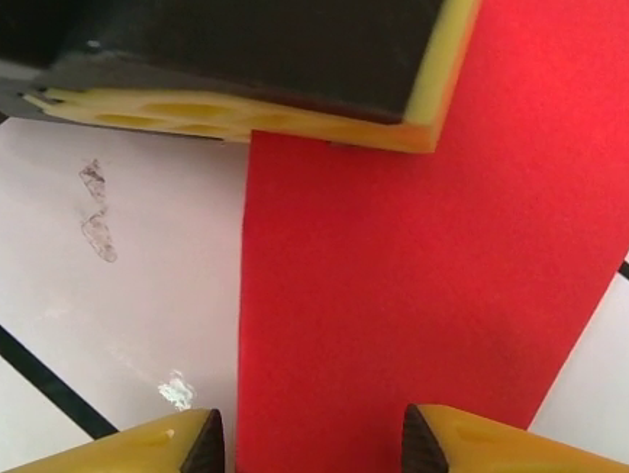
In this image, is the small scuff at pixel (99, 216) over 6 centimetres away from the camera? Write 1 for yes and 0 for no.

1

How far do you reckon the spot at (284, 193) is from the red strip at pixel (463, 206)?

4.0 centimetres.

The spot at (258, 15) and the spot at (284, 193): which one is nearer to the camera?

The spot at (258, 15).

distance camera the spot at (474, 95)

13.2 centimetres.

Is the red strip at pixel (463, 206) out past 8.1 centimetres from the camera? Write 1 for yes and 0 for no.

1

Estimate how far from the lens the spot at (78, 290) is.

11.5 centimetres.

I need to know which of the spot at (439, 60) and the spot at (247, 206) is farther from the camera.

The spot at (247, 206).

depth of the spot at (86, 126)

12.8 centimetres.

